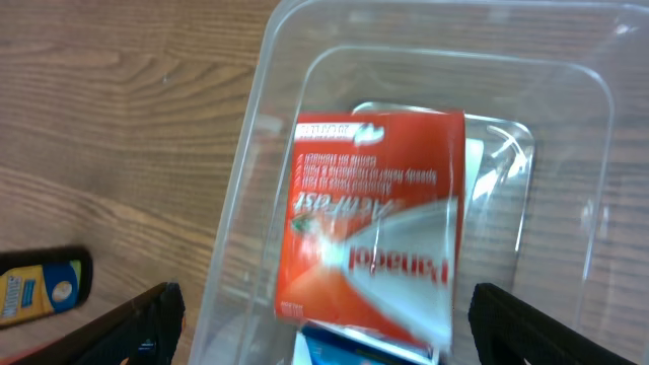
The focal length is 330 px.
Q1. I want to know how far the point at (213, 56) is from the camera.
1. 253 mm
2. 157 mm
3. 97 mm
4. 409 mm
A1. 1

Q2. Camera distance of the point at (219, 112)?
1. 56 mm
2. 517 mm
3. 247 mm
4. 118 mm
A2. 3

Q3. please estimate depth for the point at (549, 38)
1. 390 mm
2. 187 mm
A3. 2

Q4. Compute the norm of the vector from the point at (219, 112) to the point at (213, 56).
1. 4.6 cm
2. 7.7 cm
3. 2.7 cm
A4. 1

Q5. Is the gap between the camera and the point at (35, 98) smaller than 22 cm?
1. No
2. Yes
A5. 1

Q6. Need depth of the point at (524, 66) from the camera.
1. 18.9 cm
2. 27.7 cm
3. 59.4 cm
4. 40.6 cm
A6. 1

